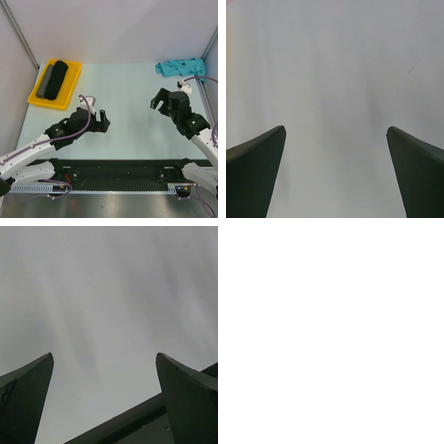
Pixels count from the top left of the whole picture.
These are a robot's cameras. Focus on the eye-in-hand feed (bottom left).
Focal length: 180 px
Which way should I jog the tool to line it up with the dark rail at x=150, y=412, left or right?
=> Right.
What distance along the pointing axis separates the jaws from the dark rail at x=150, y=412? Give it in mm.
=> 28 mm.
